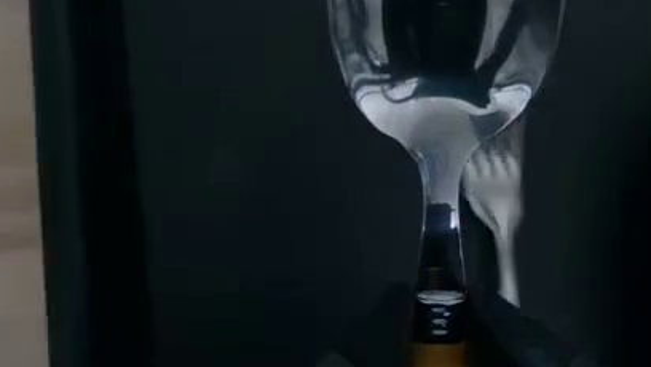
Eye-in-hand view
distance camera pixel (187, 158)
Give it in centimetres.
around 15.8 centimetres
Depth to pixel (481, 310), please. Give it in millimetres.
around 87 millimetres
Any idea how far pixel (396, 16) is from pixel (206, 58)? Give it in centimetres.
around 8.4 centimetres
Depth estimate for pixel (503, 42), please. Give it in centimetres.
around 9.4 centimetres
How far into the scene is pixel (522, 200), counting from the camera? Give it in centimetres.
around 17.2 centimetres
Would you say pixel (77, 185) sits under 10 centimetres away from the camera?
no
